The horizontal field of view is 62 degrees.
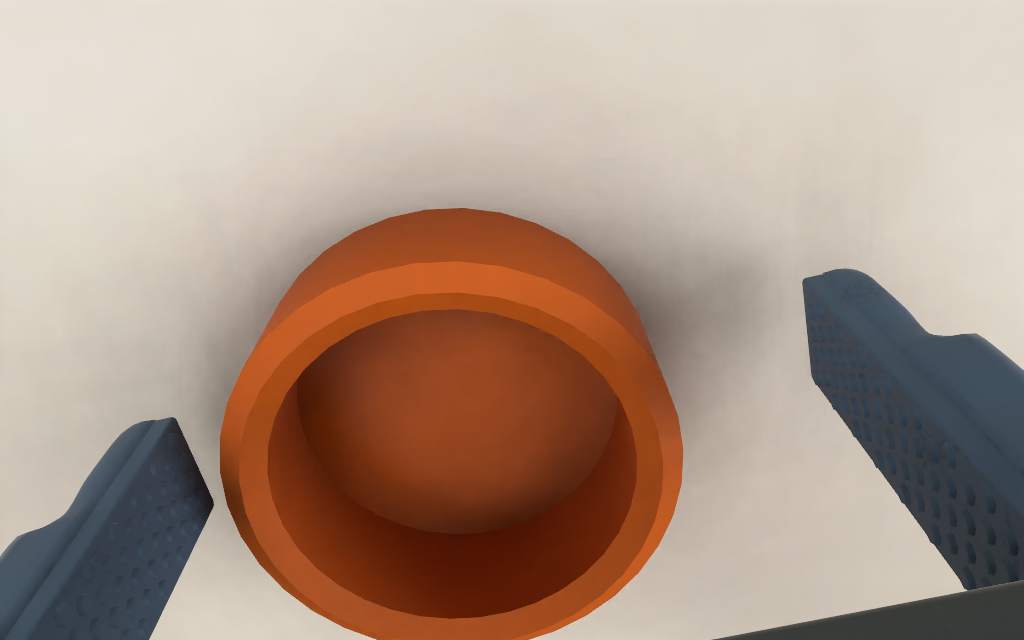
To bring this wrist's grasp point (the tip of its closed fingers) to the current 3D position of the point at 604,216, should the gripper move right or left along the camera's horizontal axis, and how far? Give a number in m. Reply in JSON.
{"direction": "right", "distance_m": 0.021}

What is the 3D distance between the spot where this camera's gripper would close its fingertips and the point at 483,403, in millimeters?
20

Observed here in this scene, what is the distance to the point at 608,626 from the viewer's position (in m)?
0.200

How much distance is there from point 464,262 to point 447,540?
0.247 feet

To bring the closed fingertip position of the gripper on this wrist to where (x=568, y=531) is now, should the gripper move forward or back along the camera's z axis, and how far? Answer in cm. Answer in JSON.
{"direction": "forward", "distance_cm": 1.9}

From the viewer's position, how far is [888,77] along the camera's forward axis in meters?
0.150

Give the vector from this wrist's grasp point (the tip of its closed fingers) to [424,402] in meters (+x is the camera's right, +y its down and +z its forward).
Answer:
(-0.014, 0.003, 0.019)

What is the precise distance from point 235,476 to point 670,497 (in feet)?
0.246

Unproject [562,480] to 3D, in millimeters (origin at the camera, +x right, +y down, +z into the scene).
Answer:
(11, 34, 179)

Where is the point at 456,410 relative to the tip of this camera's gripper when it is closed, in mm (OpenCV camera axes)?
(-8, 5, 20)

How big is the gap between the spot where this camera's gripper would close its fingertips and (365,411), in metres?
0.033

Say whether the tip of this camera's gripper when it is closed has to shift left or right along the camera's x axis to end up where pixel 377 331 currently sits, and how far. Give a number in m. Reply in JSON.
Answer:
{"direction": "left", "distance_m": 0.022}

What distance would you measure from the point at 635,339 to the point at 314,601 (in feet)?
0.248

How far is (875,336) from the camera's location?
0.121 metres

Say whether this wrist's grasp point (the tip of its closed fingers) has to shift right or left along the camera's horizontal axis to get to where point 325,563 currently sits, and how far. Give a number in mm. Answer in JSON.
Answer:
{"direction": "left", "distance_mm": 31}

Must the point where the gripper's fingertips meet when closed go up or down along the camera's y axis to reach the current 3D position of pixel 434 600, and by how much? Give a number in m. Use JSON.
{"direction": "down", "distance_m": 0.041}

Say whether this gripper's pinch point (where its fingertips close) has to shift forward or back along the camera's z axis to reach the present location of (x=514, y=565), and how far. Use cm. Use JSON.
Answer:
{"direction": "forward", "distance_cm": 2.0}

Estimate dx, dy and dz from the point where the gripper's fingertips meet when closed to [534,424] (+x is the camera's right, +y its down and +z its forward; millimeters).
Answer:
(8, 8, 21)

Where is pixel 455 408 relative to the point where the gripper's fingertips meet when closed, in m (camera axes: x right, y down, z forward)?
(-0.008, 0.004, 0.019)

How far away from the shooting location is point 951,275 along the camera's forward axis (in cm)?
16.6
